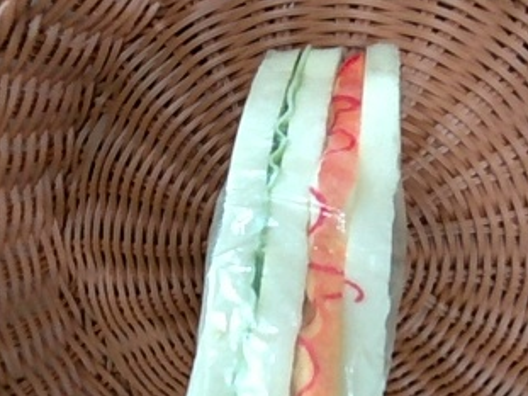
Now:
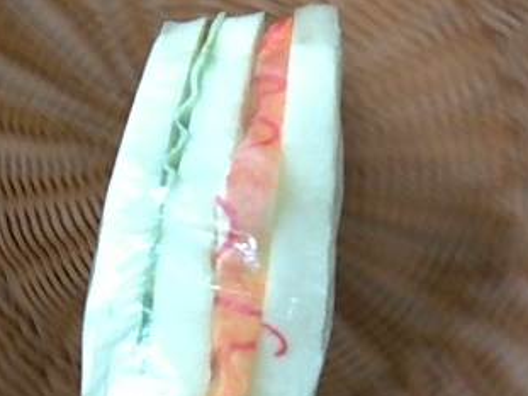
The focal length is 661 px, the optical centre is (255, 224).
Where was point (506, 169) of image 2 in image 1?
out of view
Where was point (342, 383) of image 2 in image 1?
out of view
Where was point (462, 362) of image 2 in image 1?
out of view
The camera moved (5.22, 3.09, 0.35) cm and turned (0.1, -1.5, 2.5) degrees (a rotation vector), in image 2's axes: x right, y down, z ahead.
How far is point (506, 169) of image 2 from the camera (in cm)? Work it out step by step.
Match in image 1: out of view, so can't triangulate
Estimated depth ≈ 23.3 cm
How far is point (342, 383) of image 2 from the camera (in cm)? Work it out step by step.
Match in image 1: out of view, so can't triangulate
Estimated depth ≈ 26.6 cm
